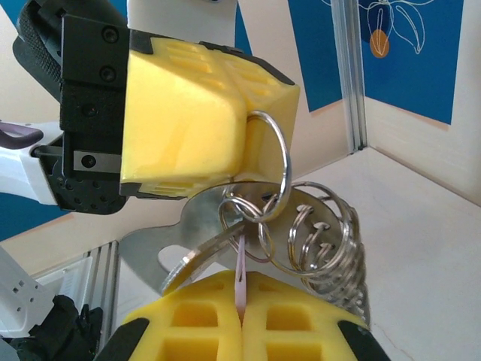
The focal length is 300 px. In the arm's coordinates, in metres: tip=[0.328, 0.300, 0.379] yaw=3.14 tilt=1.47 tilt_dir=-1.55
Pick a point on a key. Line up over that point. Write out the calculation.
Key: pixel (240, 280)
Where the gripper would land: (243, 286)
Offset right in the image ≈ 0.005 m
Offset up in the image ≈ -0.014 m (measured parallel to the ground, though from here the point appears above the landing spot)
Image right, in the arm's axes = (cos(yaw), sin(yaw)) = (cos(3.14), sin(3.14)) = (-1.000, 0.002)
Image up, in the arm's axes = (-sin(yaw), cos(yaw)) = (-0.002, -1.000)
Move = offset right * image right + offset up * image up = 0.005 * (-1.000, 0.002) + (-0.014) * (-0.002, -1.000) = (-0.005, 0.014) m
New position = tip + move = (0.328, 0.300) + (-0.005, 0.014) = (0.323, 0.314) m
Distance to move = sqrt((-0.005)^2 + 0.014^2) = 0.015 m
Lined up to begin with (within 0.02 m)? 0.015 < 0.02, so yes
